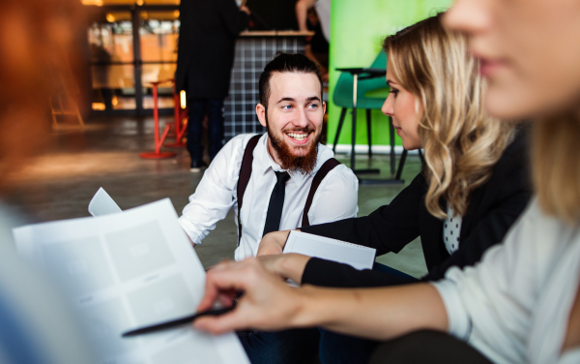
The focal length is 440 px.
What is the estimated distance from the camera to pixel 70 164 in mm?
4141

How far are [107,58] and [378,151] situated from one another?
6.94 metres

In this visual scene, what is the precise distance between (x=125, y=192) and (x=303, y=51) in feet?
8.78

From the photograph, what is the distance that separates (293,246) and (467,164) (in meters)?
0.39

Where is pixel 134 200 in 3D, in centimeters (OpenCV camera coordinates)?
(-103, 13, 296)

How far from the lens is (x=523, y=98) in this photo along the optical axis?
39 cm

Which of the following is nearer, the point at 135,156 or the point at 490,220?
the point at 490,220

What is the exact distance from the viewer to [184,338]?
50 centimetres

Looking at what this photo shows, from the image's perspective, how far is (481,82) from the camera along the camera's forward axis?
871 millimetres

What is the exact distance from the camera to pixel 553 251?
493 mm

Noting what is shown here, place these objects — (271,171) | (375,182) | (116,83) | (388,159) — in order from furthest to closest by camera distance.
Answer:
(116,83)
(388,159)
(375,182)
(271,171)

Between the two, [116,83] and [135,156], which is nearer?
[135,156]

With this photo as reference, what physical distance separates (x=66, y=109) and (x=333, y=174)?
7.07m

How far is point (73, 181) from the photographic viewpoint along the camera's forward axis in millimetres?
3459

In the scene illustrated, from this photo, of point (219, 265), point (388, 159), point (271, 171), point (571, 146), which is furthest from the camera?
point (388, 159)

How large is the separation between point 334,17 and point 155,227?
434cm

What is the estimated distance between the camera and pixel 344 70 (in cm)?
319

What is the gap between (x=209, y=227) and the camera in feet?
4.70

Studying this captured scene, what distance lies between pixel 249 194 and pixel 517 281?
37.9 inches

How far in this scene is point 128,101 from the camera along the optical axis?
375 inches

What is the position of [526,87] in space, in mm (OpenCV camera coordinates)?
(206, -82, 387)

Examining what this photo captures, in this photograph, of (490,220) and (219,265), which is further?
(490,220)

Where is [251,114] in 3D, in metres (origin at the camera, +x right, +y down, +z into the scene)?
(-0.42, -0.74, 4.91)
